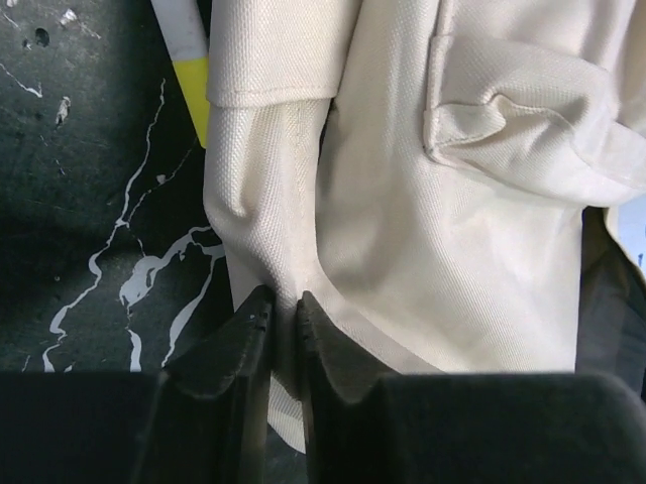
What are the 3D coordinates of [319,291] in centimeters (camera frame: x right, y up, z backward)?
(-0.1, -1.7, -15.3)

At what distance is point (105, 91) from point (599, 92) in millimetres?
151

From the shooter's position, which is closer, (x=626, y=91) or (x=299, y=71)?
(x=299, y=71)

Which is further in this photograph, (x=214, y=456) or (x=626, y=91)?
(x=626, y=91)

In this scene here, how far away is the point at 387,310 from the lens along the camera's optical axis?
0.590ft

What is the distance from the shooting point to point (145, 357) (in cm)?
16.8

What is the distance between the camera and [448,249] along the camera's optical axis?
0.546ft

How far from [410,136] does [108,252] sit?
0.107 m

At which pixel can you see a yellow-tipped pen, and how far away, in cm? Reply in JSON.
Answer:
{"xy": [193, 96], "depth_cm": 13.7}

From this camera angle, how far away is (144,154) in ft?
0.453

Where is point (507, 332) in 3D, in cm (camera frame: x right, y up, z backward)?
(8.2, -4.0, -20.0)

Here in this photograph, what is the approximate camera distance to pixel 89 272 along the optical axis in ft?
0.456

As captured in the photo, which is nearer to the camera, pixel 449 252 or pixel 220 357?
pixel 220 357

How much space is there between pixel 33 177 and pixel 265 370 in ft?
0.279

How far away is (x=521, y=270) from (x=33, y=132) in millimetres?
207

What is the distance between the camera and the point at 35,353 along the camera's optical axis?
0.446 ft

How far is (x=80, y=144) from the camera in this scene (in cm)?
12.3

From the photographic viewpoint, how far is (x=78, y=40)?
4.46 inches
